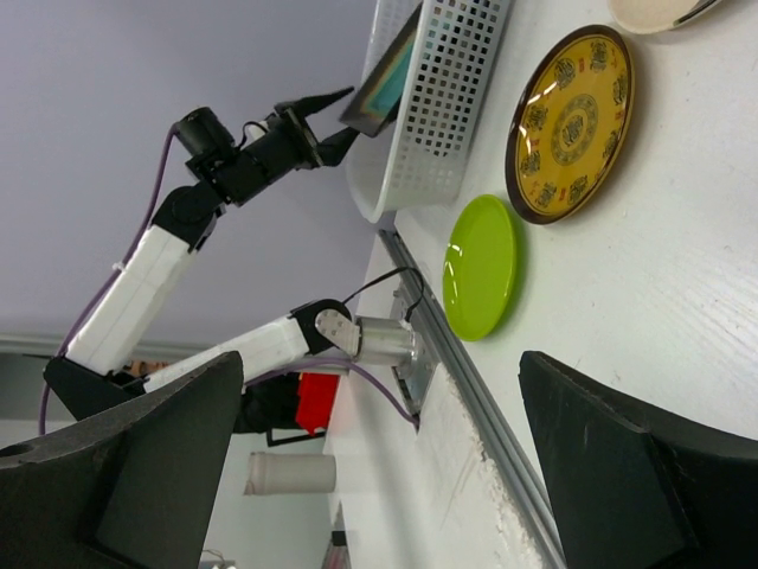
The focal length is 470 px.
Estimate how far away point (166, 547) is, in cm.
9.5
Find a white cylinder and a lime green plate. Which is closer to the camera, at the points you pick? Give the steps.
White cylinder: pixel (275, 473), depth ≈ 97.5 cm
Lime green plate: pixel (480, 260), depth ≈ 48.5 cm
Comparison: 48.5 < 97.5
Closer: lime green plate
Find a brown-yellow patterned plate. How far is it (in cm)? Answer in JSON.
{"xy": [570, 125], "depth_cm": 37.2}
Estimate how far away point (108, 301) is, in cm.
52.1
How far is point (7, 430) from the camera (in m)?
2.169
